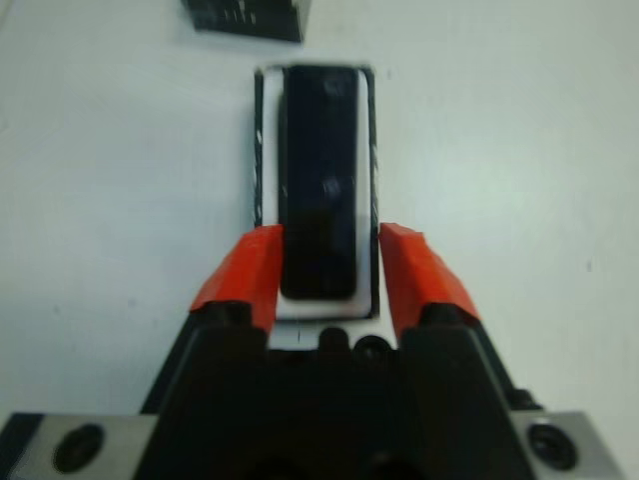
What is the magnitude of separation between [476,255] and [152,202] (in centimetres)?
15.1

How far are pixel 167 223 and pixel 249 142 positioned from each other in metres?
0.053

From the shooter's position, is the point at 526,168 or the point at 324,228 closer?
the point at 324,228

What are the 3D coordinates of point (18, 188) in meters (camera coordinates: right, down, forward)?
(-0.152, -0.034, 0.142)

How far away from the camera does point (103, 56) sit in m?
0.145

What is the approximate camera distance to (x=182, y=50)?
0.471 ft

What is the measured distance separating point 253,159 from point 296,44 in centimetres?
6.0

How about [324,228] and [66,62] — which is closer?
[324,228]

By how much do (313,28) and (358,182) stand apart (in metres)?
0.088

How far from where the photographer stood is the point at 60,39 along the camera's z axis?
5.76 inches

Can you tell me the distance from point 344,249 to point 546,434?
77 mm

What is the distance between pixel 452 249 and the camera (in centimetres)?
13.4

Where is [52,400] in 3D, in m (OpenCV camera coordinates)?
(-0.128, 0.066, 0.135)

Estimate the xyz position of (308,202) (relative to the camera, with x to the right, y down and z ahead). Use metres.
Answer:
(-0.008, -0.021, 0.114)

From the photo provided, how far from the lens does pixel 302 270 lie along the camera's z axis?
0.111m

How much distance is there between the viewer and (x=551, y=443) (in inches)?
1.83

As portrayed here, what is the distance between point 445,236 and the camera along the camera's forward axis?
0.442 ft

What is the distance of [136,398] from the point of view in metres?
0.133

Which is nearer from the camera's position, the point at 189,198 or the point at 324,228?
the point at 324,228

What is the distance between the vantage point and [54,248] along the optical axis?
13.9cm

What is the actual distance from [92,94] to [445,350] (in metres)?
0.191
